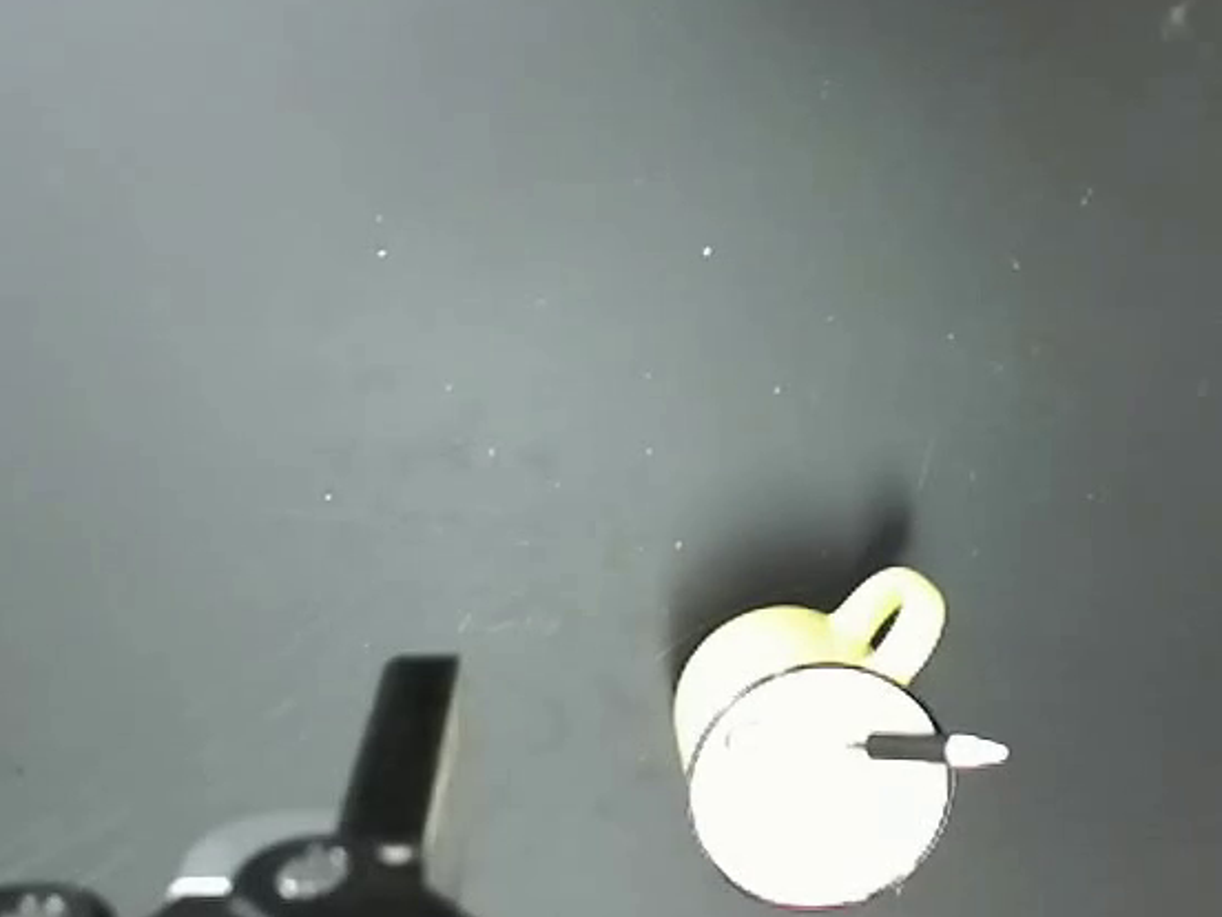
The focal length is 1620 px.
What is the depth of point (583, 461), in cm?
62.5
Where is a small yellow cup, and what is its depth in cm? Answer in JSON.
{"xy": [778, 650], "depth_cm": 59.5}
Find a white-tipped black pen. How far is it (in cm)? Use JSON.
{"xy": [955, 749], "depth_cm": 61.1}
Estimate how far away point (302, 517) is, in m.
0.623
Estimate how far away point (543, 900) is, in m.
0.673
